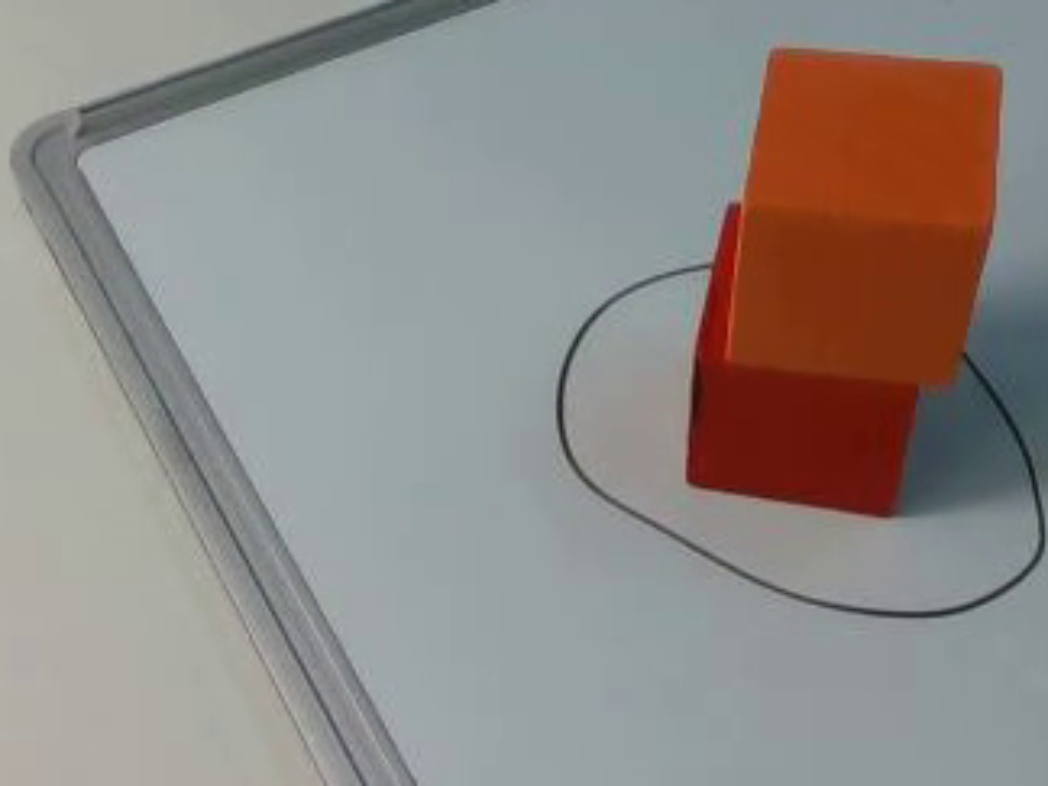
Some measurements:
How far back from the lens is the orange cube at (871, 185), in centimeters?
39.9 cm
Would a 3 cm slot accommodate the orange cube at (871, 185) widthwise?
No
